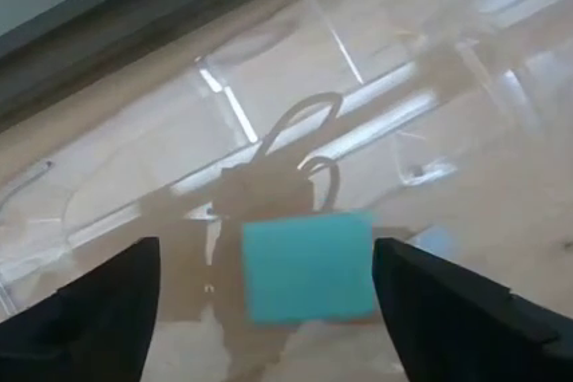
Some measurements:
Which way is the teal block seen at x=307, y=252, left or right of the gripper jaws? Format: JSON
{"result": "right"}
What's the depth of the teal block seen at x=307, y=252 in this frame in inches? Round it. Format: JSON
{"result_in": 5}
